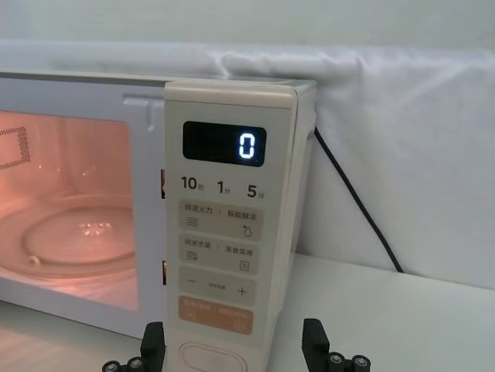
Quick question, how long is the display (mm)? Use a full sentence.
From one end to the other, the display is roughly 53 mm.
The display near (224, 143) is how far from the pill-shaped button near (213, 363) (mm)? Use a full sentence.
The segment joining the pill-shaped button and the display has a length of 179 mm.
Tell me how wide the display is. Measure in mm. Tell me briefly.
The estimated width of the display is 23 mm.
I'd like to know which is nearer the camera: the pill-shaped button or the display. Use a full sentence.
Comparing how far the pill-shaped button and the display are from the camera, the nearer is the display.
